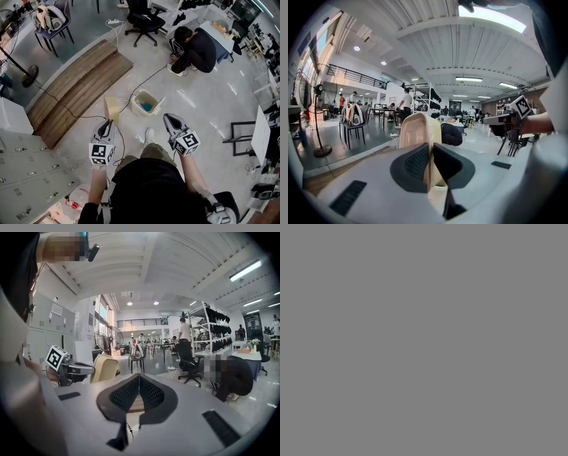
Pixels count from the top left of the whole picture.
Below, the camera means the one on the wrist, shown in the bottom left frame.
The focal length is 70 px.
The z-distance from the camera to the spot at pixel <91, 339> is 232 cm.
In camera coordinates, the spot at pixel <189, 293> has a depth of 170 cm.
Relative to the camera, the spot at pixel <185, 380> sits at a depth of 148 cm.
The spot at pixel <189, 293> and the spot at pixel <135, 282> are 192 cm apart.
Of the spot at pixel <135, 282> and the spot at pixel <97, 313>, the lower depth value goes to the spot at pixel <135, 282>.
